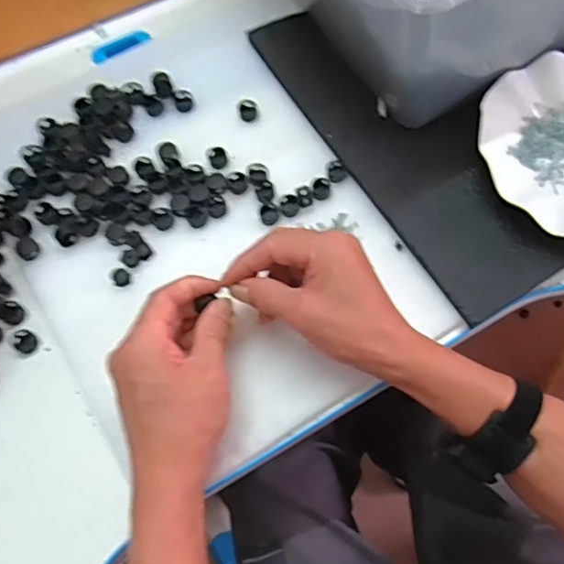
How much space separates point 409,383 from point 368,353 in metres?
0.04

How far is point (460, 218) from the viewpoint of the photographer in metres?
0.46

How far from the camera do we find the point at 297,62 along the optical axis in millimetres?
536

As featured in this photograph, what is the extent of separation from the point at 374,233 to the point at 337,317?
120mm

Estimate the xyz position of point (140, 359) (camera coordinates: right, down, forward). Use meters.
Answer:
(-0.083, 0.049, 0.360)

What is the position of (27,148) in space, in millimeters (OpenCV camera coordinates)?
(-203, -106, 523)

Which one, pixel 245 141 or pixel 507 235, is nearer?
pixel 507 235

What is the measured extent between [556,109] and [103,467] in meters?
0.47

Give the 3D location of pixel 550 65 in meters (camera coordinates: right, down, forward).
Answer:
(0.236, -0.189, 0.483)

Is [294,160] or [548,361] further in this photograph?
[548,361]

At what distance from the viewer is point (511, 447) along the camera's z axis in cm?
34.0

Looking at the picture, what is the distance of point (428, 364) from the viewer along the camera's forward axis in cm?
35.7

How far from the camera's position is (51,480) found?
0.42 m

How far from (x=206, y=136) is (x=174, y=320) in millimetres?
197

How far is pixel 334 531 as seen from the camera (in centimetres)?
53.1

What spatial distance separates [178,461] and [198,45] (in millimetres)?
379

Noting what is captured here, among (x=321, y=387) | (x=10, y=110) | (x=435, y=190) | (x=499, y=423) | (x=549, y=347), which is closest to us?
(x=499, y=423)

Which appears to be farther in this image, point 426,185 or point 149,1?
point 149,1

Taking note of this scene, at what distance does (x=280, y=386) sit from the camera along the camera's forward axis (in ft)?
1.38

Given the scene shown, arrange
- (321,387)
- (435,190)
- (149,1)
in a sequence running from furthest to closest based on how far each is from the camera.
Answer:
(149,1) > (435,190) > (321,387)

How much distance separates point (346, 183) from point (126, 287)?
7.70 inches

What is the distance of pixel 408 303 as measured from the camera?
1.461 ft

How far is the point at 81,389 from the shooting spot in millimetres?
445
